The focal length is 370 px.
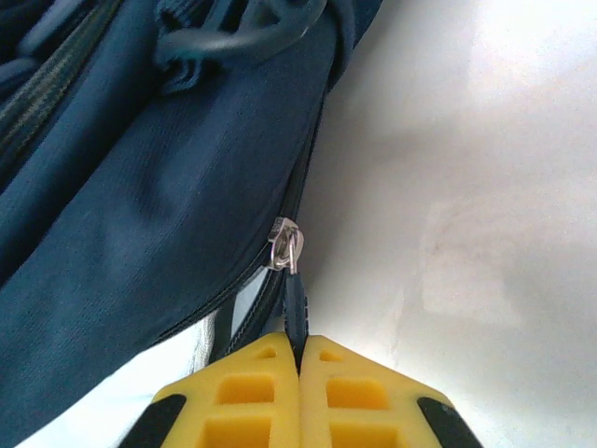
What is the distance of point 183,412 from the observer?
59 millimetres

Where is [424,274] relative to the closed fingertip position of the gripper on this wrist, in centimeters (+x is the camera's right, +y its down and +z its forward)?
(4.2, -1.7, 2.9)

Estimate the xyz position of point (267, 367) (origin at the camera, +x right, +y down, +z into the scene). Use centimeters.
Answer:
(-0.6, 2.9, 7.4)

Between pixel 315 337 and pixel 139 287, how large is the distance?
4.3 cm

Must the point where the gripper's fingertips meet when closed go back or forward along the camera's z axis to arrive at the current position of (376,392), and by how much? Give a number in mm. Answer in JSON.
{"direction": "back", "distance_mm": 25}

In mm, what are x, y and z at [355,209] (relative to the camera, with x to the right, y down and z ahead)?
(23, -6, 140)

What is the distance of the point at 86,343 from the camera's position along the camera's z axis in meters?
0.073

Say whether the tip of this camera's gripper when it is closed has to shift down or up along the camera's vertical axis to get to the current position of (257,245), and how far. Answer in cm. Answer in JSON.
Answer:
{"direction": "up", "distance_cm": 2.8}

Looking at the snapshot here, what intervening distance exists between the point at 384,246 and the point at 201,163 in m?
0.080

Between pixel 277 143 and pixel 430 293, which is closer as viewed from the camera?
pixel 277 143

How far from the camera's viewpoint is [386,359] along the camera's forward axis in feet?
0.412

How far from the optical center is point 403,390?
65mm

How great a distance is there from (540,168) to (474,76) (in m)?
0.038

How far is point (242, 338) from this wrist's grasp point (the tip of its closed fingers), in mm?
29

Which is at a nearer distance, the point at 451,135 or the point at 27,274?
the point at 27,274

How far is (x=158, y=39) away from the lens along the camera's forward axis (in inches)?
3.02

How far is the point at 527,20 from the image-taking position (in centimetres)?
11.6

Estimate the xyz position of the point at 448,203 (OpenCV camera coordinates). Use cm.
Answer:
(5.1, -0.7, 12.2)

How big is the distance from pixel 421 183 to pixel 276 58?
0.071m

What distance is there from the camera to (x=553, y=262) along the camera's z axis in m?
0.104

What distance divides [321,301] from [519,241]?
0.070m

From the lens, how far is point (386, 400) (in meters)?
0.064

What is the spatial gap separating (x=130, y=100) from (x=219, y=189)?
2.7 centimetres

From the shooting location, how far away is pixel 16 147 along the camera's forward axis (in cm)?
7.8
